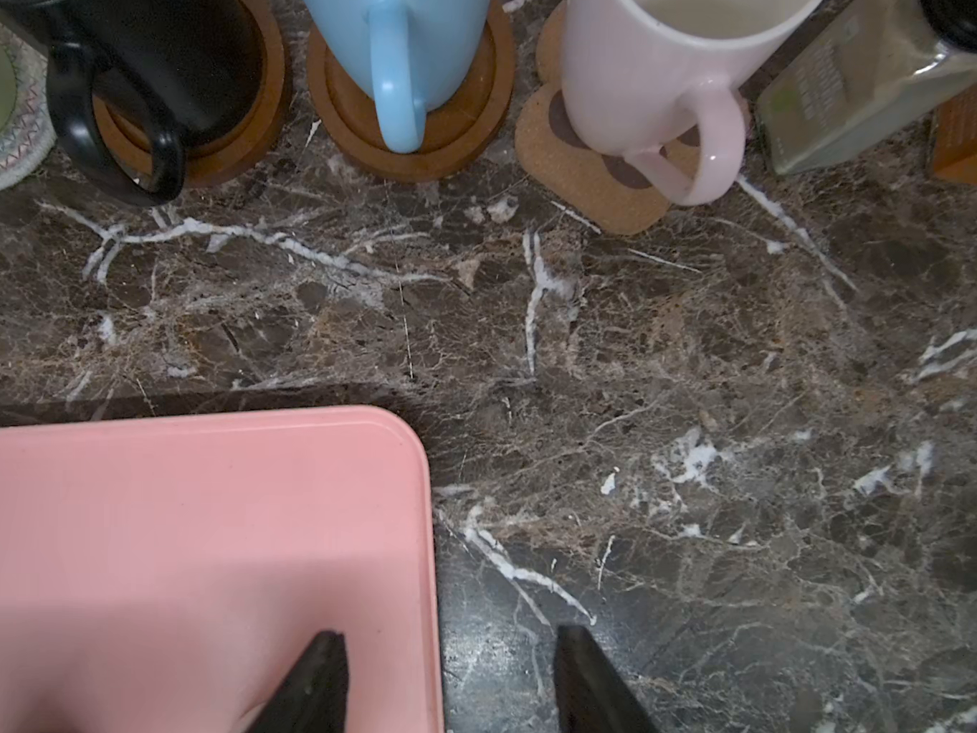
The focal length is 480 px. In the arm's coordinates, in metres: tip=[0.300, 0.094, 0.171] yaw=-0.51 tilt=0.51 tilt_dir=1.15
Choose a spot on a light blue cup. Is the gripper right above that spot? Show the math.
Light blue cup: at (397, 8)
Going straight down, the gripper lands at: (462, 496)
Gap right in the picture ≈ -0.019 m
Gap up in the picture ≈ 0.167 m
Picture right, in the arm's axes = (cos(yaw), sin(yaw)) = (cos(-0.51), sin(-0.51)) = (0.873, -0.488)
Picture up, in the arm's axes = (-sin(yaw), cos(yaw)) = (0.488, 0.873)
Move = gap right * picture right + gap up * picture up = -0.019 * (0.873, -0.488) + 0.167 * (0.488, 0.873) = (0.065, 0.155) m
Target = tip + move = (0.300, 0.094) + (0.065, 0.155) = (0.365, 0.249) m
Length of the move = sqrt(0.065^2 + 0.155^2) = 0.168 m
Lined up (within 0.02 m)? 0.168 >= 0.02, so no
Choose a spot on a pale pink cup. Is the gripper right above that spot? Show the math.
Pale pink cup: at (631, 83)
Going straight down, the gripper lands at: (462, 496)
Gap right in the picture ≈ 0.063 m
Gap up in the picture ≈ 0.153 m
Picture right, in the arm's axes = (cos(yaw), sin(yaw)) = (cos(-0.51), sin(-0.51)) = (0.873, -0.488)
Picture up, in the arm's axes = (-sin(yaw), cos(yaw)) = (0.488, 0.873)
Move = gap right * picture right + gap up * picture up = 0.063 * (0.873, -0.488) + 0.153 * (0.488, 0.873) = (0.130, 0.103) m
Target = tip + move = (0.300, 0.094) + (0.130, 0.103) = (0.430, 0.197) m
Length of the move = sqrt(0.130^2 + 0.103^2) = 0.166 m
Lined up (within 0.02 m)? 0.166 >= 0.02, so no
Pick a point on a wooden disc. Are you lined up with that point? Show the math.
Wooden disc: at (459, 130)
Going straight down, the gripper lands at: (462, 496)
Gap right in the picture ≈ -0.001 m
Gap up in the picture ≈ 0.177 m
Picture right, in the arm's axes = (cos(yaw), sin(yaw)) = (cos(-0.51), sin(-0.51)) = (0.873, -0.488)
Picture up, in the arm's axes = (-sin(yaw), cos(yaw)) = (0.488, 0.873)
Move = gap right * picture right + gap up * picture up = -0.001 * (0.873, -0.488) + 0.177 * (0.488, 0.873) = (0.086, 0.155) m
Target = tip + move = (0.300, 0.094) + (0.086, 0.155) = (0.386, 0.249) m
Length of the move = sqrt(0.086^2 + 0.155^2) = 0.177 m
Lined up (within 0.02 m)? 0.177 >= 0.02, so no
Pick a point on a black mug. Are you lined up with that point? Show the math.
Black mug: at (139, 23)
Going straight down, the gripper lands at: (462, 496)
Gap right in the picture ≈ -0.118 m
Gap up in the picture ≈ 0.179 m
Picture right, in the arm's axes = (cos(yaw), sin(yaw)) = (cos(-0.51), sin(-0.51)) = (0.873, -0.488)
Picture up, in the arm's axes = (-sin(yaw), cos(yaw)) = (0.488, 0.873)
Move = gap right * picture right + gap up * picture up = -0.118 * (0.873, -0.488) + 0.179 * (0.488, 0.873) = (-0.016, 0.214) m
Target = tip + move = (0.300, 0.094) + (-0.016, 0.214) = (0.284, 0.308) m
Length of the move = sqrt((-0.016)^2 + 0.214^2) = 0.215 m
Lined up (within 0.02 m)? 0.215 >= 0.02, so no
